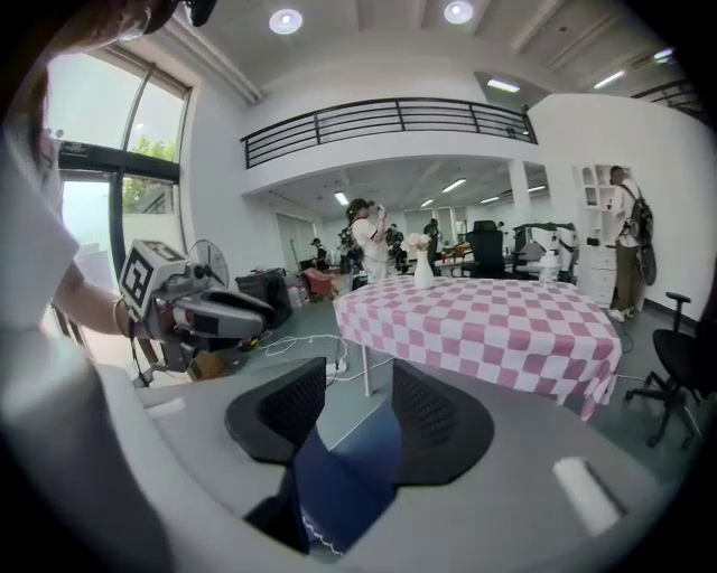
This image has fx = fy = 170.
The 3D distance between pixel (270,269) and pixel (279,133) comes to 8.8 feet.
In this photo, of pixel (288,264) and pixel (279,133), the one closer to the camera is pixel (279,133).
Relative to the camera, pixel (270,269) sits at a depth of 8.6 feet.
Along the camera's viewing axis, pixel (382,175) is 11.8 feet out.
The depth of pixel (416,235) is 2.7 feet.
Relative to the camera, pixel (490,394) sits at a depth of 2.7 feet.
